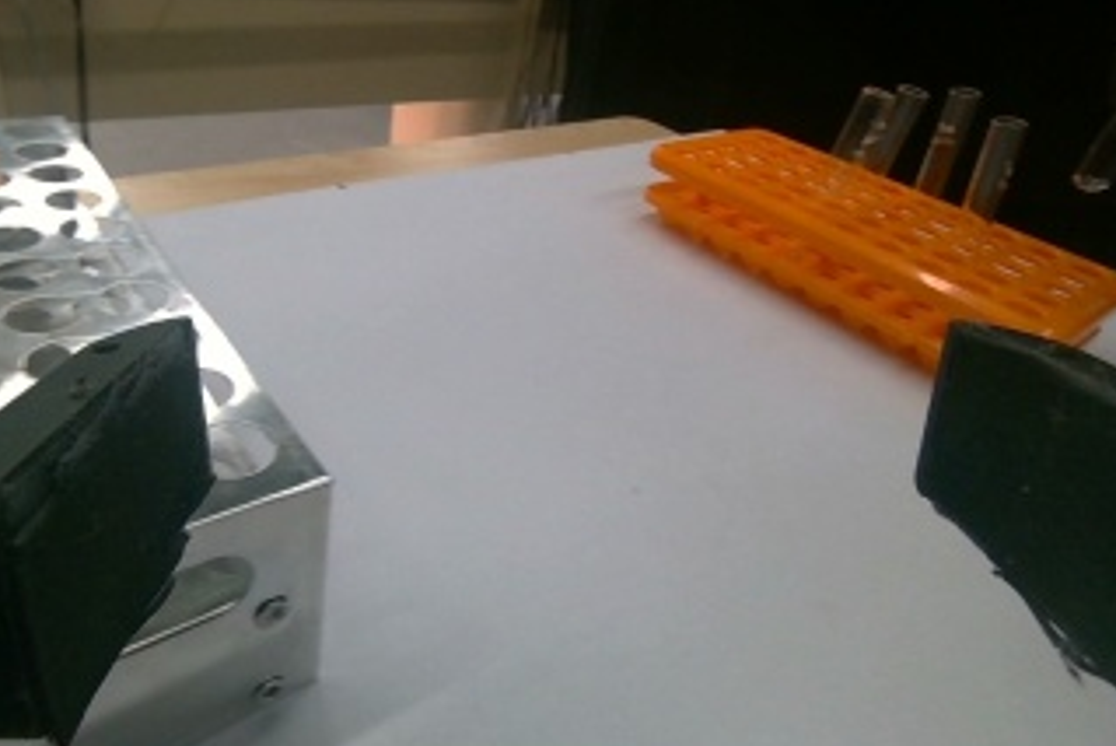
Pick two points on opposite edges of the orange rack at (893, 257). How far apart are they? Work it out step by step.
Physical span ≈ 21.7 cm
Edge pixels: (676, 180), (1078, 342)
Span in pixels = √((1078 − 676)² + (342 − 180)²) = 433 px
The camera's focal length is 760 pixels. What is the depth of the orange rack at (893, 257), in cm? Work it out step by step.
Depth = focal length × physical span / span in pixels = 760 × 21.7 / 433 = 38.1 cm
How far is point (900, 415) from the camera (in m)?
0.35
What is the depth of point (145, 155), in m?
2.17
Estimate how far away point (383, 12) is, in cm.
170.3
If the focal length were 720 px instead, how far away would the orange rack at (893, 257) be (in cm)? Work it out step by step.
Depth = focal length × physical span / span in pixels = 720 × 21.7 / 433 = 36.1 cm
